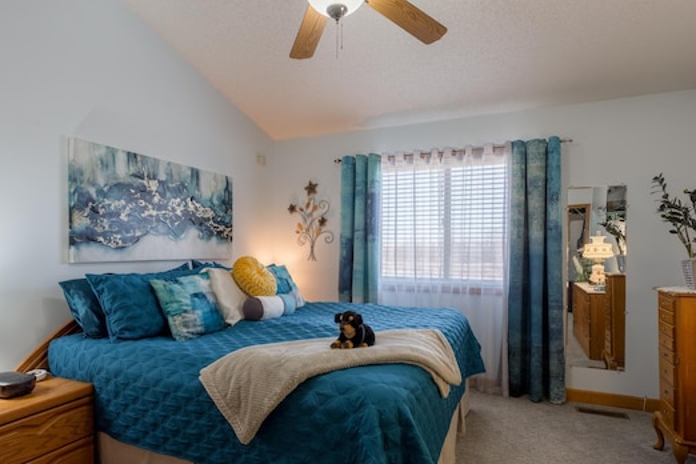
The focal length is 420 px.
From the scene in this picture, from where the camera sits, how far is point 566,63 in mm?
3146

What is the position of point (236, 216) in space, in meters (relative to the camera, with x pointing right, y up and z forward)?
(-1.13, 0.15, 4.17)

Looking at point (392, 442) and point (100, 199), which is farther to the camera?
point (100, 199)

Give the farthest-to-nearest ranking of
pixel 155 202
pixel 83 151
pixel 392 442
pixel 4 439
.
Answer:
pixel 155 202 → pixel 83 151 → pixel 4 439 → pixel 392 442

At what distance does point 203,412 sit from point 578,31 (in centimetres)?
315

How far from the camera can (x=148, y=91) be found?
3193 millimetres

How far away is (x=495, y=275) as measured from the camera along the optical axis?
3806 mm

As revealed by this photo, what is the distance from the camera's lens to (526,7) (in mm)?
2681

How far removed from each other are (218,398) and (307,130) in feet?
10.8

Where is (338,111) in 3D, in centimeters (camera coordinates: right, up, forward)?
(-10, 115, 405)

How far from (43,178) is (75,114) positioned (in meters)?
0.48

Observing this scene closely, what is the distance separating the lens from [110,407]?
2040 mm

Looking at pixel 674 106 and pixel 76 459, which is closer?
pixel 76 459

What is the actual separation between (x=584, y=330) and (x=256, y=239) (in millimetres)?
3211

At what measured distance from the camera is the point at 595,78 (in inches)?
129

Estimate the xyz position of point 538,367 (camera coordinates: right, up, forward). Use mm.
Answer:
(1579, -1133, 3516)

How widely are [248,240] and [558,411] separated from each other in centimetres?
318

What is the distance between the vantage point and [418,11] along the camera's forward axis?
187cm

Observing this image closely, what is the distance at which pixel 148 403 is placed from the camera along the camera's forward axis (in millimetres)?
1890

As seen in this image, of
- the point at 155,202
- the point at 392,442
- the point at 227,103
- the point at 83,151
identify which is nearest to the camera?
the point at 392,442

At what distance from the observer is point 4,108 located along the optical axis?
2.28 m

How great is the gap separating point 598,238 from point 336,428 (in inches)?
118

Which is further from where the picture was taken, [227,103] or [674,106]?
[227,103]
